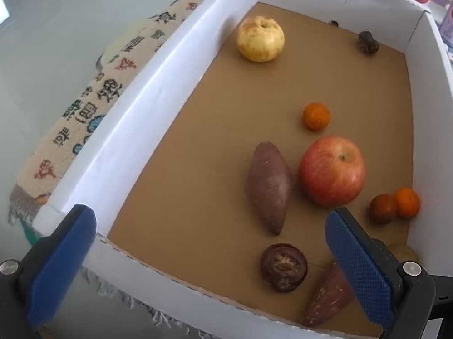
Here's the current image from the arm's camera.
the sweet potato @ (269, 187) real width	4.1 centimetres.
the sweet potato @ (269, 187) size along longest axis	6.9 centimetres.
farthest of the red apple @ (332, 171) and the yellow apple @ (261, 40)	The yellow apple.
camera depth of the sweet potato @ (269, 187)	23.5 centimetres.
